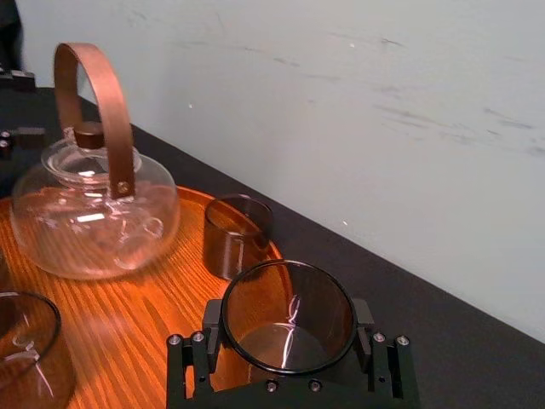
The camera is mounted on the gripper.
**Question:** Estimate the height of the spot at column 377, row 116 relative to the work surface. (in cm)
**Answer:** about 15.1 cm

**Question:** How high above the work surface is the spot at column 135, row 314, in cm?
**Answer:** about 0.0 cm

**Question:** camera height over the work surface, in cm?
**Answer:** about 23.7 cm

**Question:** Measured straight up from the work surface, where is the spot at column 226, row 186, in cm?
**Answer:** about 0.0 cm

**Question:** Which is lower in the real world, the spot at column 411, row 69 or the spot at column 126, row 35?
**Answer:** the spot at column 126, row 35

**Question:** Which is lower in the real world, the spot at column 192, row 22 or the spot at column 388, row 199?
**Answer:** the spot at column 388, row 199

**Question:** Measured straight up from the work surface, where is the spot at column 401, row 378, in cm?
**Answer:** about 12.9 cm

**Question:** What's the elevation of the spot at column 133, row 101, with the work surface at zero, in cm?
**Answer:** about 4.1 cm

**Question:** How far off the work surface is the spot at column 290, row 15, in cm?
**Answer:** about 22.5 cm

